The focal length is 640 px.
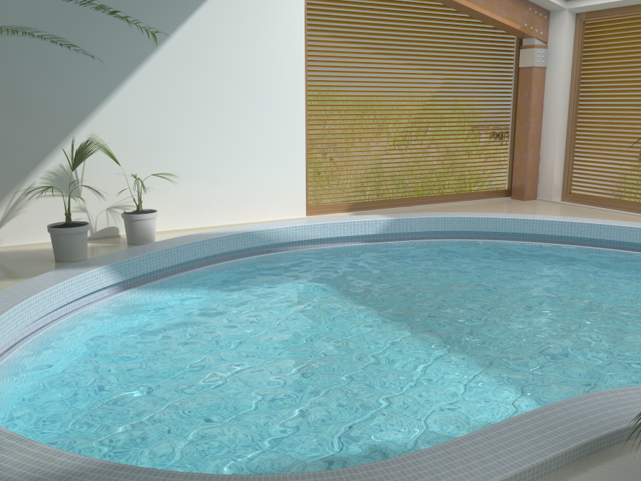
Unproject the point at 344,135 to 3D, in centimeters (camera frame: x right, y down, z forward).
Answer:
(62, -269, 1644)

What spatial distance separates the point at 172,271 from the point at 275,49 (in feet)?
10.9

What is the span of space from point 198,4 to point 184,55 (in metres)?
0.65

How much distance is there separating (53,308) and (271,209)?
12.7 feet

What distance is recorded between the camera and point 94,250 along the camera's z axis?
7.18m

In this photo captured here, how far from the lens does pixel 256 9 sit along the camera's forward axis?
8.26 metres

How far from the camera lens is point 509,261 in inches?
304

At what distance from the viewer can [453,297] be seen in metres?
6.30

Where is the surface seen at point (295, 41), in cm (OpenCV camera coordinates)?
(-33, -266, 860)

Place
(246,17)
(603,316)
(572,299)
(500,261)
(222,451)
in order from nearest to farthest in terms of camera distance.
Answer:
(222,451), (603,316), (572,299), (500,261), (246,17)

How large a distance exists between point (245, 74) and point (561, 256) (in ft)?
15.3

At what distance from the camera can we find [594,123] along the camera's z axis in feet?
33.9

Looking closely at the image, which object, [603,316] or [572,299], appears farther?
[572,299]

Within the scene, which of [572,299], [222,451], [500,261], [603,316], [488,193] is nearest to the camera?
[222,451]

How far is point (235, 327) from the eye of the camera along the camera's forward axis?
17.9ft

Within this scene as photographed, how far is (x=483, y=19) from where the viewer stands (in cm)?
992

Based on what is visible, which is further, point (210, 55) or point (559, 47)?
point (559, 47)

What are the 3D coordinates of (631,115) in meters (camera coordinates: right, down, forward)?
(4.76, -1.92, 9.77)

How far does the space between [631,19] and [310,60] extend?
489 centimetres

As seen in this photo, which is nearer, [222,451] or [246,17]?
[222,451]

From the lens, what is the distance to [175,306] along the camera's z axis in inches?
238

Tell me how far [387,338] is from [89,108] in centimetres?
460

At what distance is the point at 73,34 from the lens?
7279 mm
